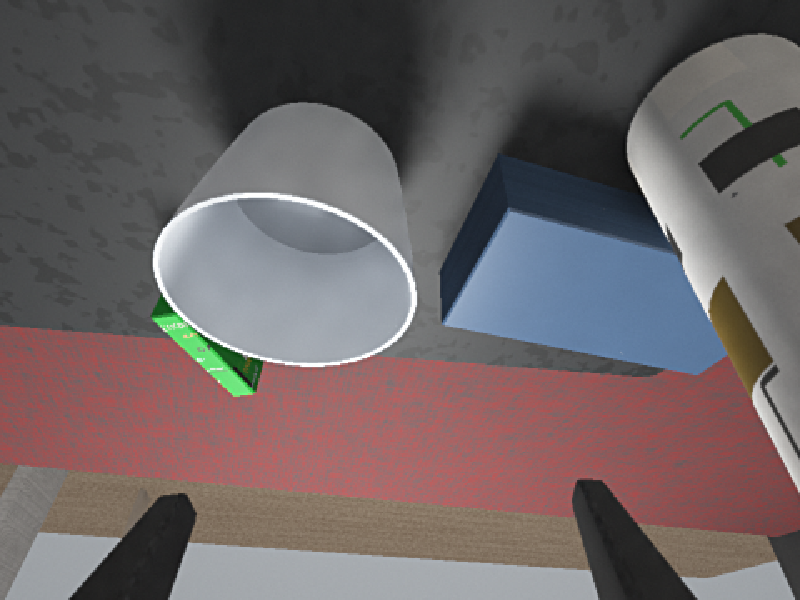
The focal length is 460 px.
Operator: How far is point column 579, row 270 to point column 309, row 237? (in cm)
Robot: 10.2
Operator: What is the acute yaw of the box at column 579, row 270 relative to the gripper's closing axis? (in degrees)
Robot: 19
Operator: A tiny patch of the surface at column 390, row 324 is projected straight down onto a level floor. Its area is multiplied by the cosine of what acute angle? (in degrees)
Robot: 85
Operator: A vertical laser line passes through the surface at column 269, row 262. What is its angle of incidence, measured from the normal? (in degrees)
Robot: 82
